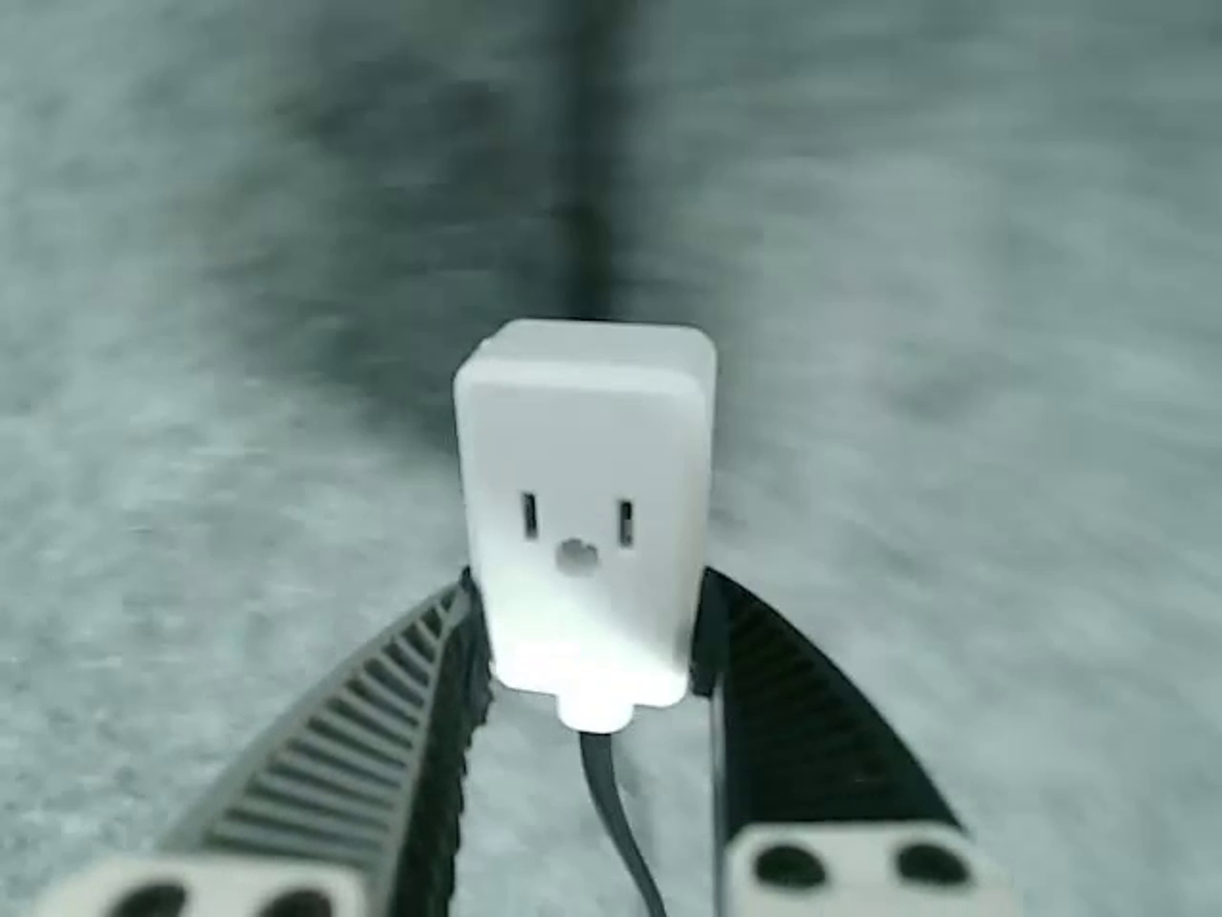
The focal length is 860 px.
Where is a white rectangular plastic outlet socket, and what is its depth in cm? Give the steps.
Pixel: (583, 415)
Opposite edges: (469, 520), (705, 532)
Size in pixels = sqrt((705 - 469)^2 + (532 - 520)^2) = 236 px
Actual size ≈ 2.8 cm
Distance = focal length * actual size / size in pixels = 860 * 2.8 / 236 = 10.2 cm
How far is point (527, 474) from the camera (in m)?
0.10
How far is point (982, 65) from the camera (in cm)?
11.0
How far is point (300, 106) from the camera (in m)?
0.11
